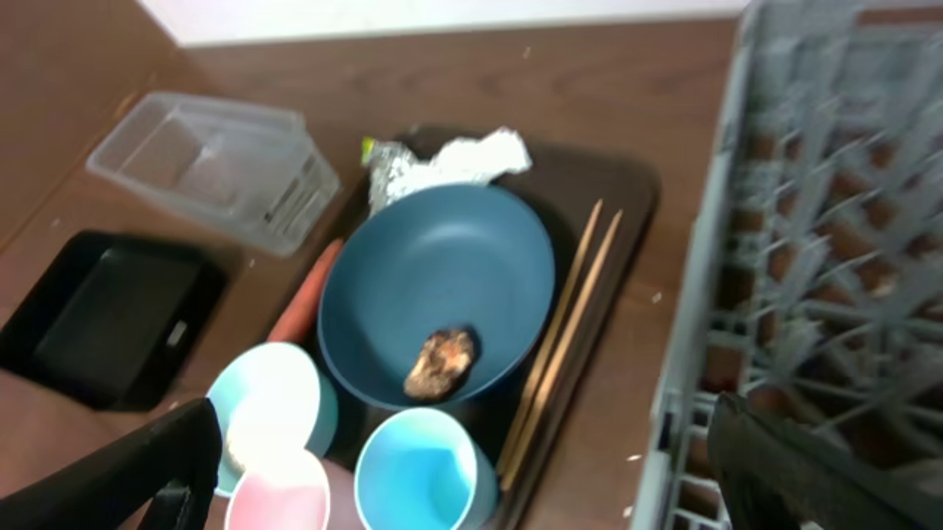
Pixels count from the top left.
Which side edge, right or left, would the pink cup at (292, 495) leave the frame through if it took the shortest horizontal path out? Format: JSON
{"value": "left"}
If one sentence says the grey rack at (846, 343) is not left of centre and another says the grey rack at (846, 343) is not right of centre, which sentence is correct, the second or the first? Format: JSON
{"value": "the first"}
